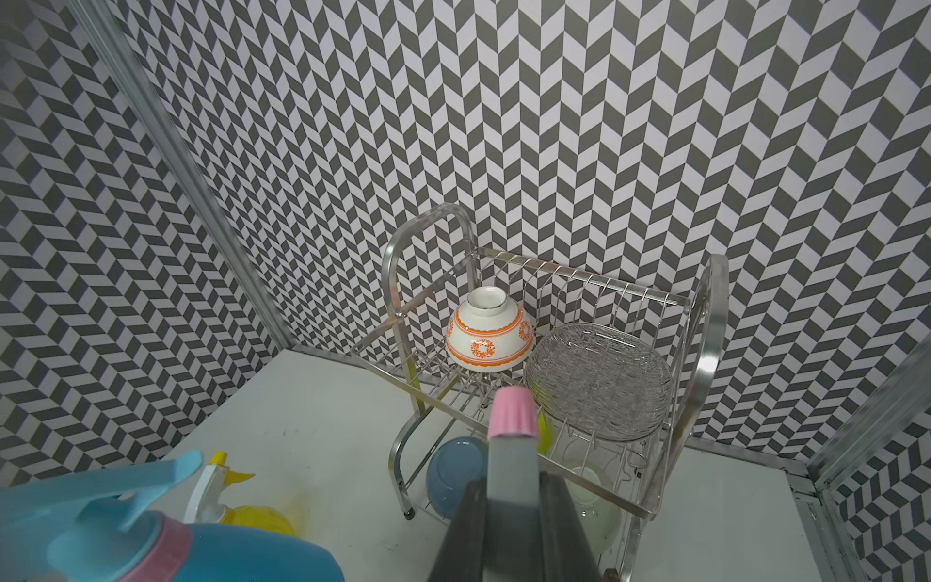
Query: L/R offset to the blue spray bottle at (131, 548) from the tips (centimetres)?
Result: left: 13.9 centimetres
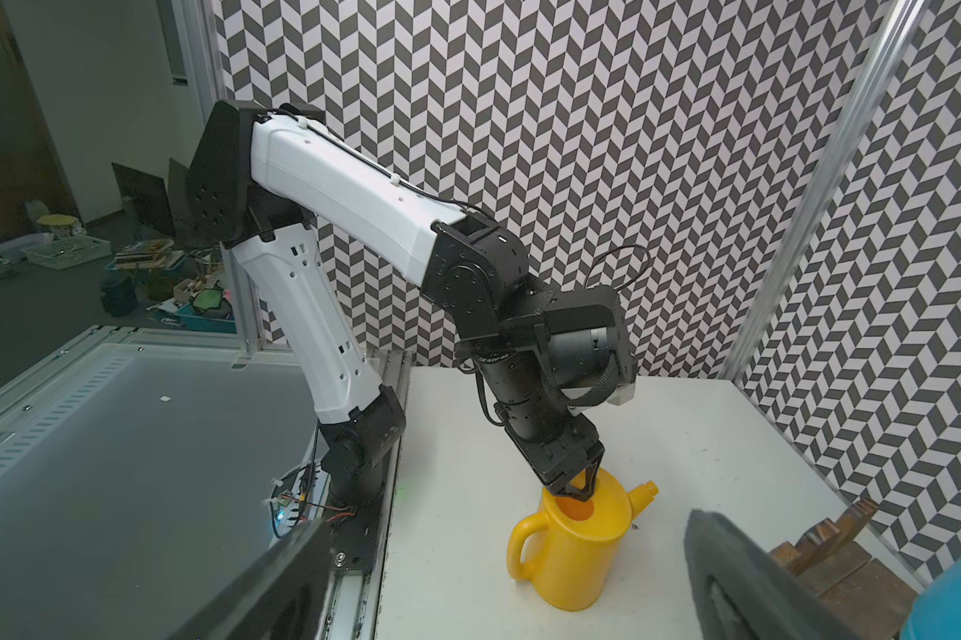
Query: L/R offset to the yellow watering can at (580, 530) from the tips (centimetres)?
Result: right: 9.9 centimetres
